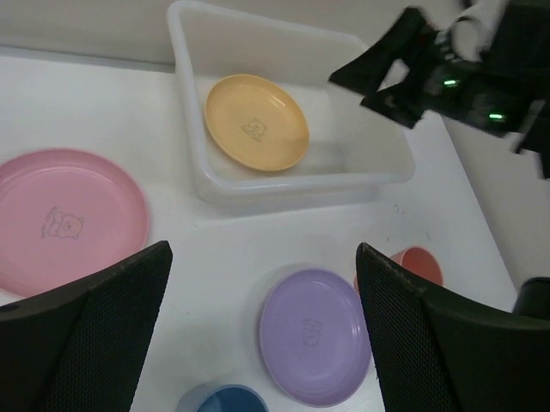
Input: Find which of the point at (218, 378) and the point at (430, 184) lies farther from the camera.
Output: point at (430, 184)
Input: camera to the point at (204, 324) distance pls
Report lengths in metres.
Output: 0.463
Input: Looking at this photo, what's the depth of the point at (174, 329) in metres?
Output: 0.444
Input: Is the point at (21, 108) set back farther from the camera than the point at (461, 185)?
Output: no
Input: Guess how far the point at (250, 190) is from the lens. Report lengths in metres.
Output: 0.430
